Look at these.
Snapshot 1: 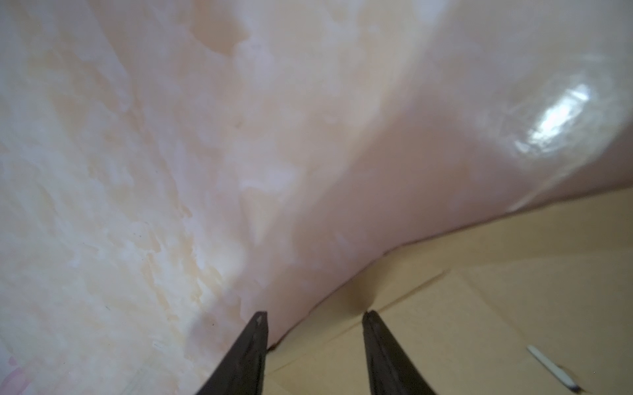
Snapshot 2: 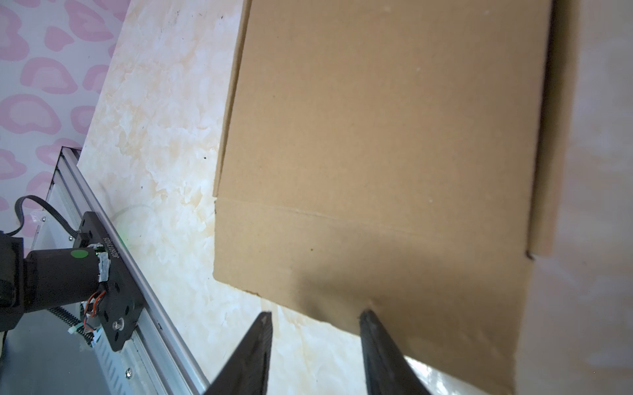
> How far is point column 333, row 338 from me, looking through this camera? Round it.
The estimated depth of point column 333, row 338 from the camera is 15 centimetres.
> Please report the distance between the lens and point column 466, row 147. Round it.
The scene depth at point column 466, row 147 is 8 centimetres.
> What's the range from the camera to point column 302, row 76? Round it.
Looking through the camera, point column 302, row 76 is about 11 centimetres away.
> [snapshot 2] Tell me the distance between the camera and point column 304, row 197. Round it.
Along the camera's viewing axis, point column 304, row 197 is 12 centimetres out.
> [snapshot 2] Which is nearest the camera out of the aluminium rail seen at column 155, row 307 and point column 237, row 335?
Of the aluminium rail seen at column 155, row 307 and point column 237, row 335, the camera is closer to point column 237, row 335.
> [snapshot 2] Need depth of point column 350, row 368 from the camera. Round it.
Measured from the camera, point column 350, row 368 is 14 centimetres away.
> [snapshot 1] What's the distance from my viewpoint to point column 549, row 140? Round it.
Measured from the camera, point column 549, row 140 is 7 centimetres away.
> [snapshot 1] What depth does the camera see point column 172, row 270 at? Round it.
Measured from the camera, point column 172, row 270 is 14 centimetres away.
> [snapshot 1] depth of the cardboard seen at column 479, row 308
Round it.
The distance from the camera to the cardboard seen at column 479, row 308 is 10 centimetres.
